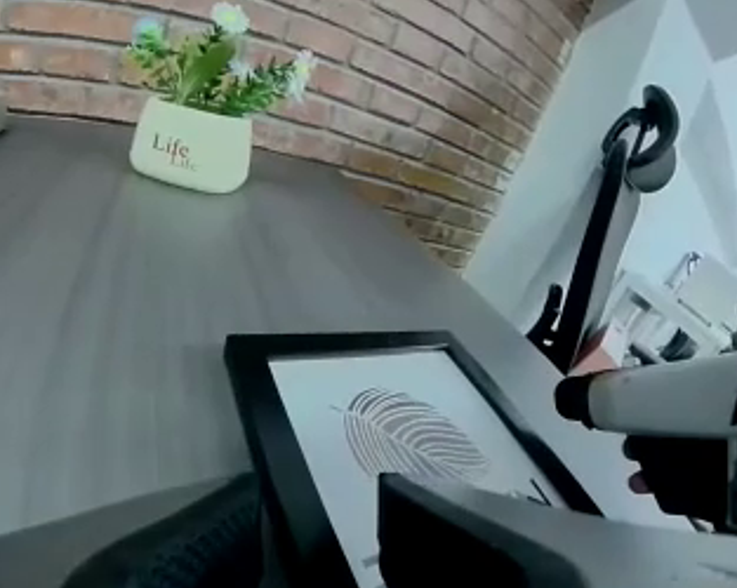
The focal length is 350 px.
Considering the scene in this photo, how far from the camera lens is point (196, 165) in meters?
0.31

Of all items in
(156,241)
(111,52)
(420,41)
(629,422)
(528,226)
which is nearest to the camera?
(629,422)

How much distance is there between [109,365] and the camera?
126 mm

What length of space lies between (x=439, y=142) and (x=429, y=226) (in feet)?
0.68

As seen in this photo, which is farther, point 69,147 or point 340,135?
point 340,135

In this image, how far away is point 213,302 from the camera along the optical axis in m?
0.19

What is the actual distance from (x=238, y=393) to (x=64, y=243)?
163mm

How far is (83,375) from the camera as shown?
0.382ft

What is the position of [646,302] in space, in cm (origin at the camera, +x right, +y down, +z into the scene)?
(140.3, 3.0, 160.3)

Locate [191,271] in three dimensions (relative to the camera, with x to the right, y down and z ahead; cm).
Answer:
(-11.1, -1.5, 20.8)

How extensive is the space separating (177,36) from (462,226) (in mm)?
752

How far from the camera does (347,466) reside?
0.13m

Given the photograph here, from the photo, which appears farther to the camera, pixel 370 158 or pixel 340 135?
pixel 370 158

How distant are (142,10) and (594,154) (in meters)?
0.89

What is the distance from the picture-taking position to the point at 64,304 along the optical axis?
0.14 m

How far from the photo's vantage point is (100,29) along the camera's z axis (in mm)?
349

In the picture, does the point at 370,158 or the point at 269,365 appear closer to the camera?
the point at 269,365

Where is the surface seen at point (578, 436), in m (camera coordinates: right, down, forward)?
(0.147, 0.096, 0.223)

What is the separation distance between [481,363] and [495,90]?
0.71 meters

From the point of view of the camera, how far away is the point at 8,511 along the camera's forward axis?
6.4cm

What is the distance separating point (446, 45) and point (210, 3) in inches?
16.98

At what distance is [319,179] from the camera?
20.94 inches

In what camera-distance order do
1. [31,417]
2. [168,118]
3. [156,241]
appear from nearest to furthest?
[31,417], [156,241], [168,118]
